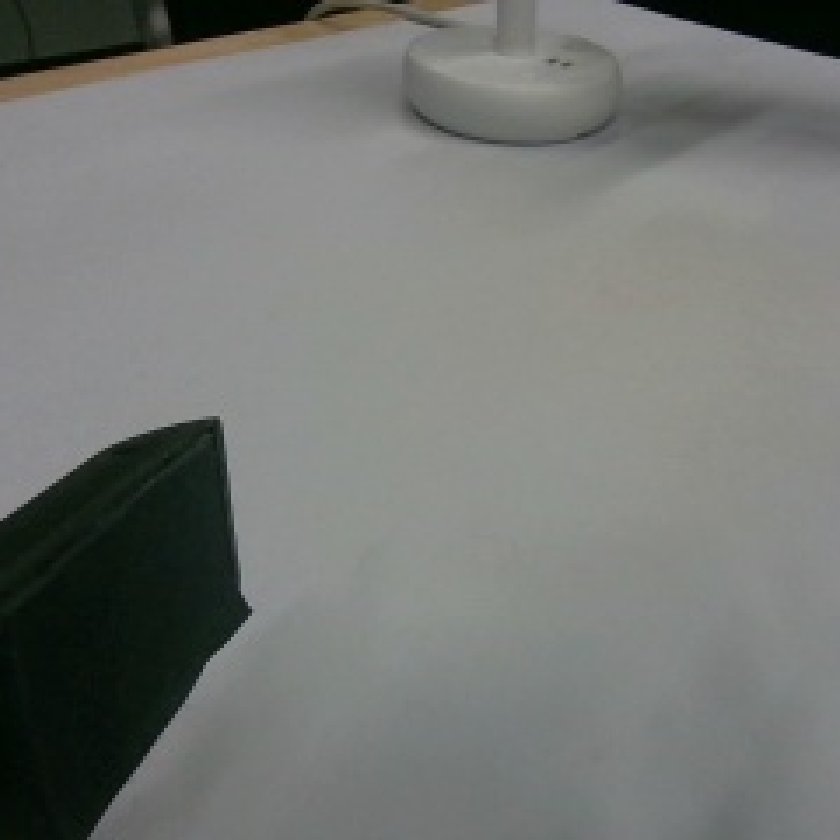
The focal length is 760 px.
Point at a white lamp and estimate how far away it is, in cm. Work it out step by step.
Position in the image: (512, 82)
Edges: (407, 71), (617, 71)
Size in pixels = 617 - 407 = 210 px
True size: about 10.9 cm
Distance = focal length * true size / size in pixels = 760 * 10.9 / 210 = 39.4 cm
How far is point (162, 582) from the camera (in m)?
0.075
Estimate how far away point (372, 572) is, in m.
0.184
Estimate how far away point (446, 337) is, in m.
0.259
